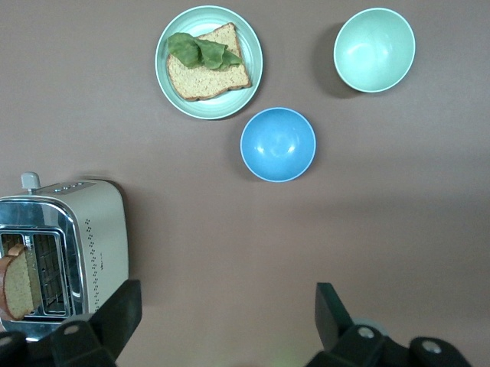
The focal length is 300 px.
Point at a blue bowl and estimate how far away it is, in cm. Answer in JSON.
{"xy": [278, 143], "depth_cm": 57.6}
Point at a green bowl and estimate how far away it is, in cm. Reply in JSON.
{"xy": [375, 42], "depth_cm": 53.1}
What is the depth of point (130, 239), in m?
0.640
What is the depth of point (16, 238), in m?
0.463
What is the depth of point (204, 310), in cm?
66.4
